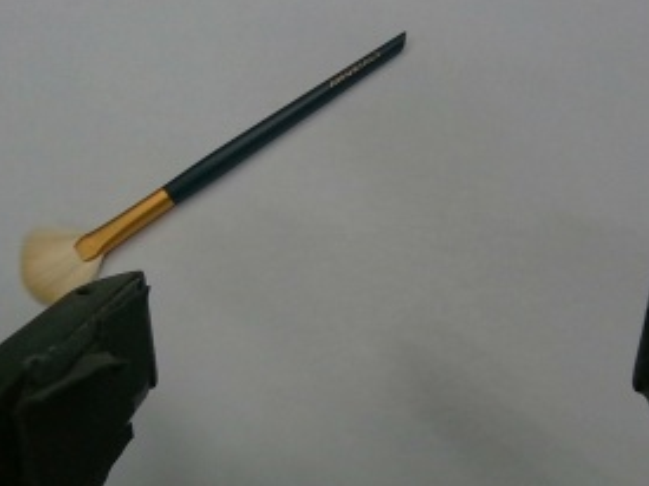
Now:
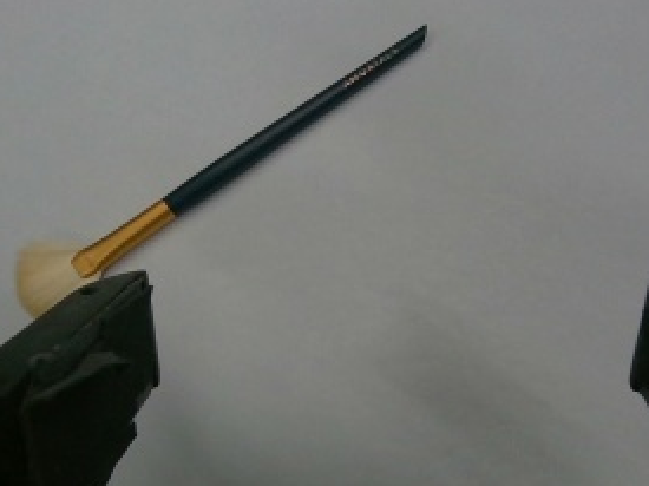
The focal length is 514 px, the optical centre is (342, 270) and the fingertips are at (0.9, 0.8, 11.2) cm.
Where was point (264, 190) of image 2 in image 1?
[258, 180]
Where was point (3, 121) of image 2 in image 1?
[11, 122]
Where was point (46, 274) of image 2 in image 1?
[49, 258]
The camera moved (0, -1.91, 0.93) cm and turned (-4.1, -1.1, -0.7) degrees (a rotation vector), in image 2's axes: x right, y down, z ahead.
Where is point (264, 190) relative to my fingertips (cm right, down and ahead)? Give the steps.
In image 1: (258, 180)
Lens distortion: small
Corrected for the turn = (258, 180) rotated by (4.1, 1.1, 0.7) degrees = (268, 141)
Shift in y = 141 - 190 = -49 px
Pixels from centre = 141 - 270 = -129 px
Depth = (focal length * move down - pixels from centre * move ahead) / shift = (514 * (-1.91) - (-129) * 0.93) / (-49) = (-981.74 - (-119.97)) / (-49) = -861.77 / (-49) = 17.6 cm
Right of the camera = (x - centre x) * depth / focal length = (264 - 342) * 17.6 / 514 = -2.7 cm
Down from the camera = (y - centre y) * depth / focal length = (190 - 270) * 17.6 / 514 = -2.7 cm
Offset = (right, down, depth) - fingertips = (-2.7, -2.7, 17.6) - (0.9, 0.8, 11.2) = (-3.6, -3.5, 6.4) cm
Between the fingers? no
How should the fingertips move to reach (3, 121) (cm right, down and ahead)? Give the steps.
In image 1: (11, 122)
Lens distortion: small
Corrected for the turn = (11, 122) rotated by (4.1, 1.1, 0.7) degrees = (19, 79)
Shift in y = 79 - 121 = -42 px
Pixels from centre = 79 - 270 = -191 px
Depth = (focal length * move down - pixels from centre * move ahead) / shift = (514 * (-1.91) - (-191) * 0.93) / (-42) = (-981.74 - (-177.63)) / (-42) = -804.11 / (-42) = 19.1 cm
Right of the camera = (x - centre x) * depth / focal length = (3 - 342) * 19.1 / 514 = -12.6 cm
Down from the camera = (y - centre y) * depth / focal length = (121 - 270) * 19.1 / 514 = -5.5 cm
Offset = (right, down, depth) - fingertips = (-12.6, -5.5, 19.1) - (0.9, 0.8, 11.2) = (-13.5, -6.3, 7.9) cm
Between the fingers? no
